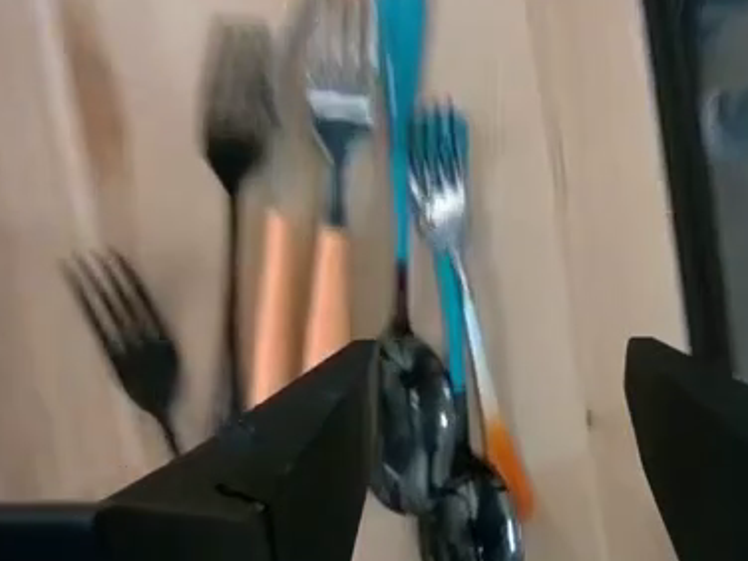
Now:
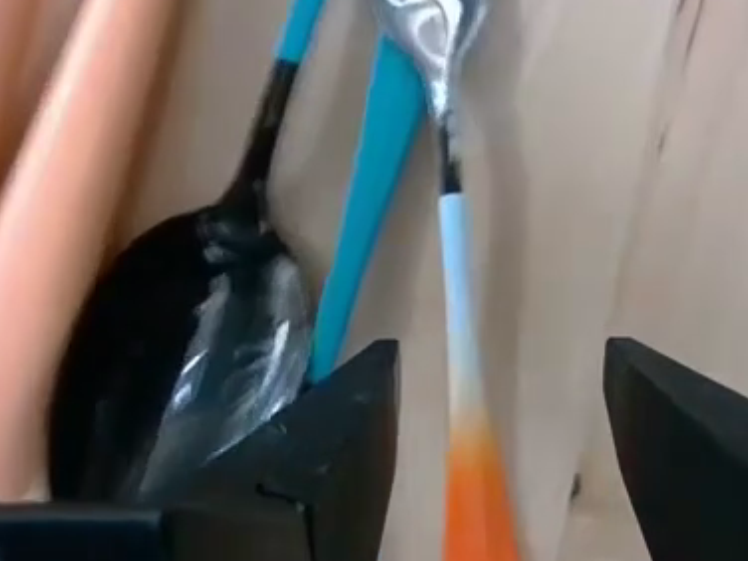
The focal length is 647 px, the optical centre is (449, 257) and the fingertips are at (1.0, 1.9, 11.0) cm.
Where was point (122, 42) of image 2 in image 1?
[333, 280]
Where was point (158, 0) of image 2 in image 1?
[341, 256]
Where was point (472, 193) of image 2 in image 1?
[478, 299]
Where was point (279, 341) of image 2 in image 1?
[438, 398]
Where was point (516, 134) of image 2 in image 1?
[492, 262]
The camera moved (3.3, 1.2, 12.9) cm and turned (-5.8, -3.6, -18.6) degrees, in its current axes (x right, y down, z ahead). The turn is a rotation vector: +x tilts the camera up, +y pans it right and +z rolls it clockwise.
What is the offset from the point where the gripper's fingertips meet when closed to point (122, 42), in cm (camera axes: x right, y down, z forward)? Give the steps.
Same point in image 1: (333, 280)
Lens distortion: small
With the camera's turn undone = (333, 280) rotated by (5.8, 3.6, 18.6) degrees = (383, 184)
Shift in x = 383 − 122 = 261 px
Pixels from centre = 383 − 449 = -66 px
Depth = (focal length × move right − pixels from centre × move ahead) / shift = (647 × 3.3 − (-66) × 12.9) / 261 = (2135.1 − (-851.4)) / 261 = 2986.5 / 261 = 11.4 cm
Right of the camera = (x − centre x) × depth / focal length = (122 − 449) × 11.4 / 647 = -5.8 cm
Down from the camera = (y − centre y) × depth / focal length = (42 − 257) × 11.4 / 647 = -3.8 cm
Offset = (right, down, depth) − fingertips = (-5.8, -3.8, 11.4) − (1.0, 1.9, 11.0) = (-6.8, -5.7, 0.4) cm
Between the fingers? no
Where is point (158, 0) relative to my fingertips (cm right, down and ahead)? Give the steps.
Same point in image 1: (341, 256)
Lens distortion: small
With the camera's turn undone = (341, 256) rotated by (5.8, 3.6, 18.6) degrees = (398, 164)
Shift in x = 398 − 158 = 240 px
Pixels from centre = 398 − 449 = -51 px
Depth = (focal length × move right − pixels from centre × move ahead) / shift = (647 × 3.3 − (-51) × 12.9) / 240 = (2135.1 − (-657.9)) / 240 = 2793 / 240 = 11.6 cm
Right of the camera = (x − centre x) × depth / focal length = (158 − 449) × 11.6 / 647 = -5.2 cm
Down from the camera = (y − centre y) × depth / focal length = (0 − 257) × 11.6 / 647 = -4.6 cm
Offset = (right, down, depth) − fingertips = (-5.2, -4.6, 11.6) − (1.0, 1.9, 11.0) = (-6.2, -6.5, 0.6) cm
Between the fingers? no
